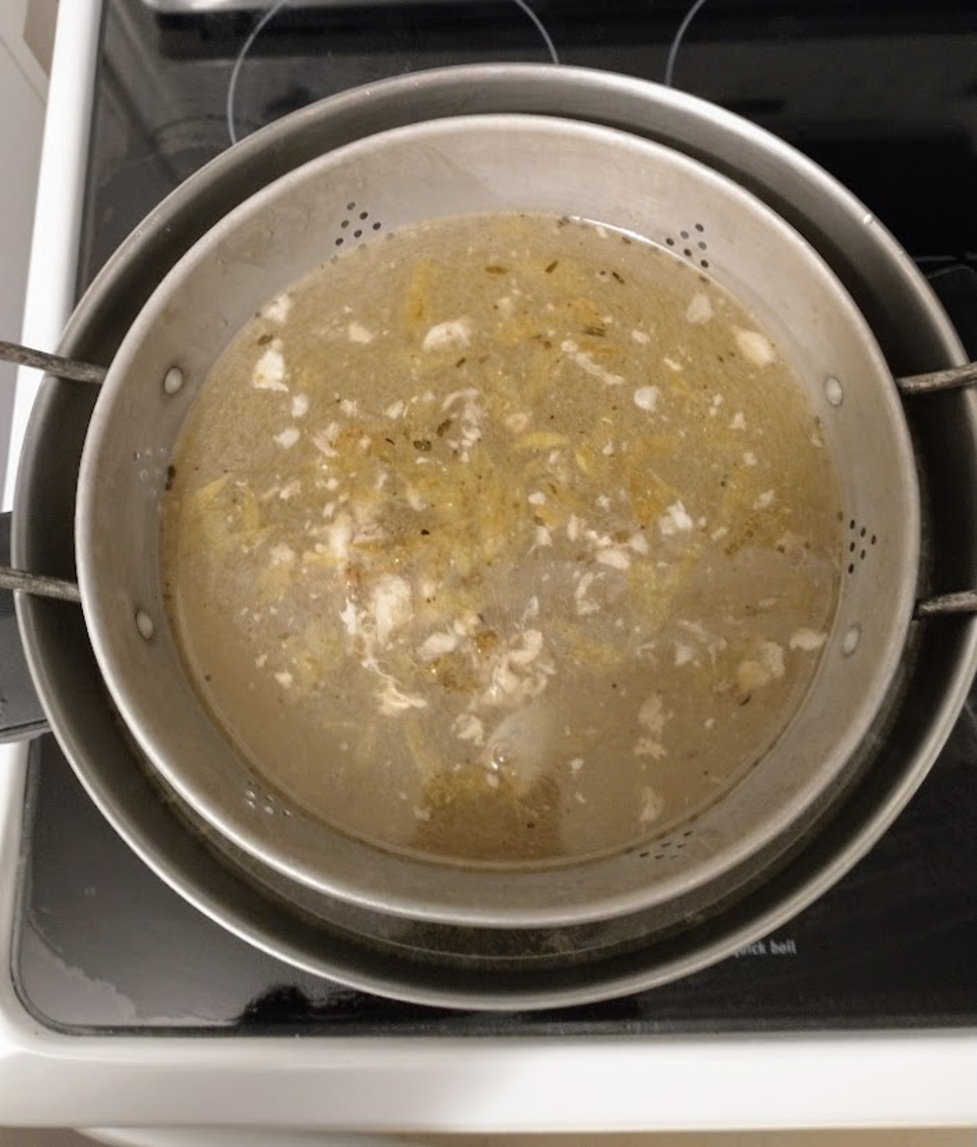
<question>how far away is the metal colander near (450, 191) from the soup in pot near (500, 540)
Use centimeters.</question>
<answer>12.3 cm.</answer>
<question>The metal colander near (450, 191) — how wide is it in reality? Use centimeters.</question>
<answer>26.8 cm.</answer>
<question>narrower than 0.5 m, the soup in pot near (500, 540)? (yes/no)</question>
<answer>Yes.</answer>
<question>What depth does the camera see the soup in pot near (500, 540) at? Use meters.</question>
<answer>0.519 m.</answer>
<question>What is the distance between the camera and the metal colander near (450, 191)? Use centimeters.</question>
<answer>53.2 cm.</answer>
